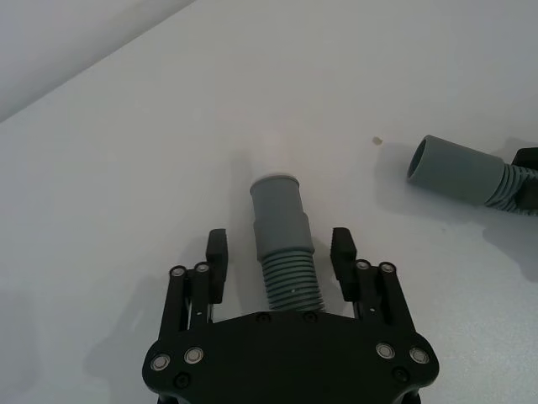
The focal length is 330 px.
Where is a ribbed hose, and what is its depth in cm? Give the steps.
Location: (516, 174)
Edges: (510, 212), (520, 167)
Size in pixels = sqrt((520 - 510)^2 + (212 - 167)^2) = 46 px
Actual size ≈ 2.4 cm
Distance from the camera = focal length * actual size / size in pixels = 330 * 2.4 / 46 = 17.2 cm
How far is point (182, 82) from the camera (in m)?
0.200
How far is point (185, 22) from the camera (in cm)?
22.3
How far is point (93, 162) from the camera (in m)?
0.169
